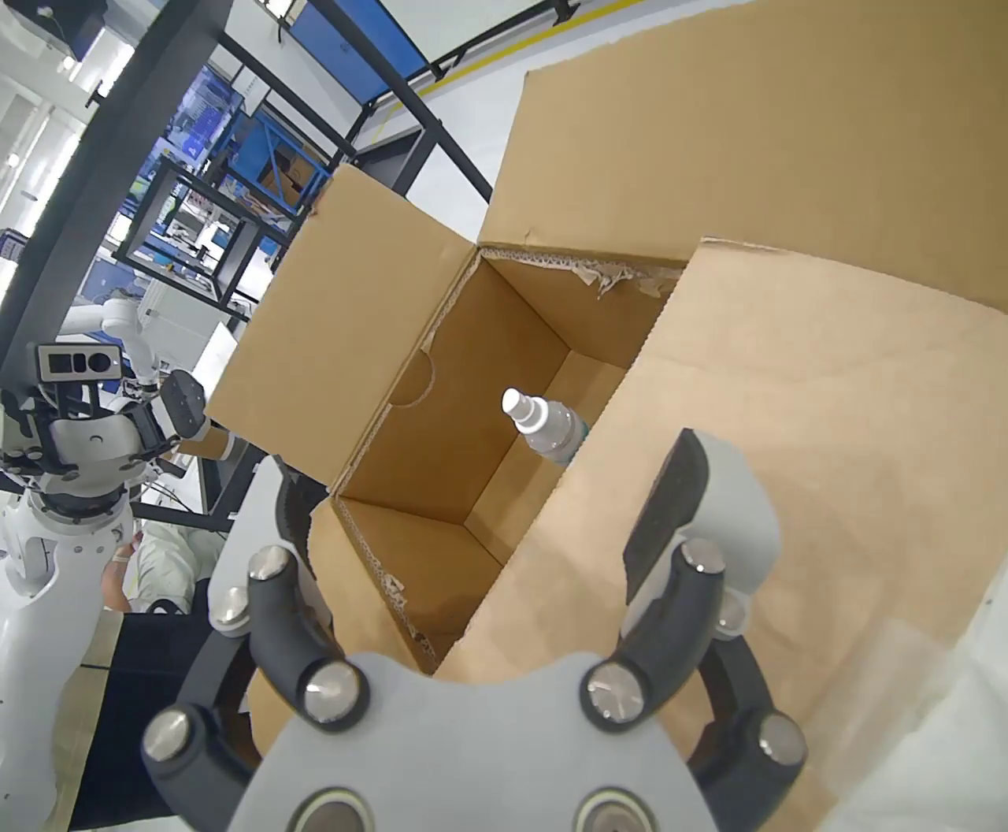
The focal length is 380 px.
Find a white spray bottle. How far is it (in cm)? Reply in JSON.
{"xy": [542, 426], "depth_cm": 23.8}
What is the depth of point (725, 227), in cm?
15.1
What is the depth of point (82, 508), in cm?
30.5
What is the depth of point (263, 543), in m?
0.09
